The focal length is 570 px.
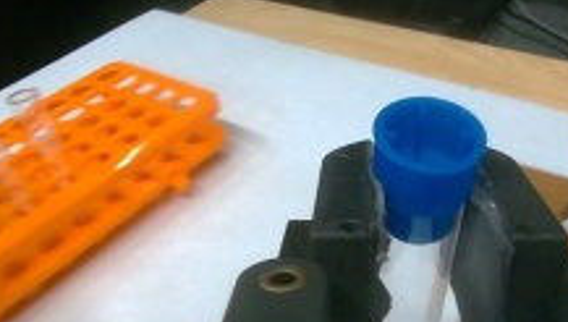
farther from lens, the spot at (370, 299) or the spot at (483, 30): spot at (483, 30)
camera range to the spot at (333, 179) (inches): 3.4
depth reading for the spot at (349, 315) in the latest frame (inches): 3.1
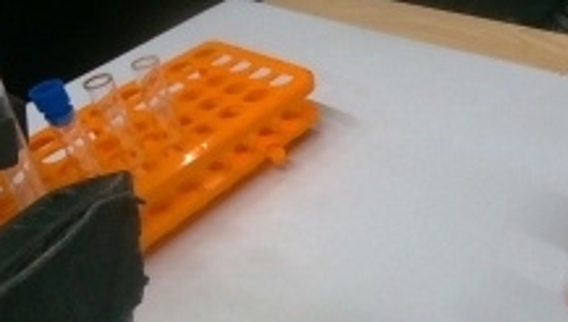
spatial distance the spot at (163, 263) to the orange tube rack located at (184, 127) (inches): 3.4
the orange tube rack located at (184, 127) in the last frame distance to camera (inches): 14.7
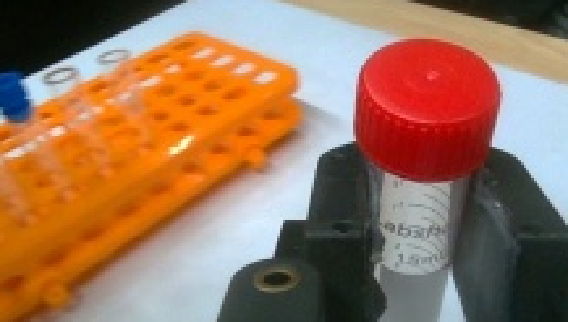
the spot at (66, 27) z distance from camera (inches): 44.9
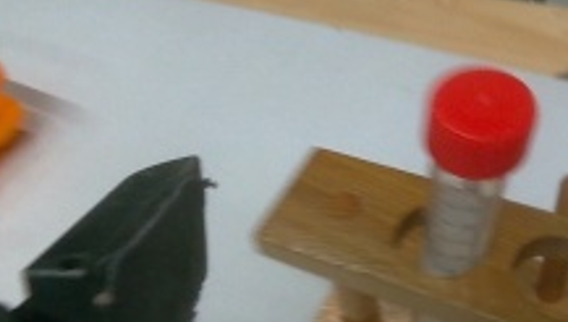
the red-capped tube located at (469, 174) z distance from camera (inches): 4.1
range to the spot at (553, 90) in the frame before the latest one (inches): 15.0
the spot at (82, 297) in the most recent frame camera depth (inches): 2.6
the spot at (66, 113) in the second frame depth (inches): 11.7
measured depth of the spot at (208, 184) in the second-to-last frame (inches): 13.8
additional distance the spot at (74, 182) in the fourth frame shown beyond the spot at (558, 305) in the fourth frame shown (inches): 4.6
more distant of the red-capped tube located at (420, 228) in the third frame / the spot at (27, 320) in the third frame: spot at (27, 320) in the third frame
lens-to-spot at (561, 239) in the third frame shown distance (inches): 2.7
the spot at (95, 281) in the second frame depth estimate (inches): 3.0
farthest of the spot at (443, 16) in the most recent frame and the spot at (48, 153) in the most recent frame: spot at (443, 16) in the most recent frame
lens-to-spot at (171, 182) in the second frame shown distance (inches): 13.3
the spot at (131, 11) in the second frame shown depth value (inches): 49.2
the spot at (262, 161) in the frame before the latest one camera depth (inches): 14.2
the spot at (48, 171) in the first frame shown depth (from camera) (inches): 13.9
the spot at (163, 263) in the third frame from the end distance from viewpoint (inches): 13.6
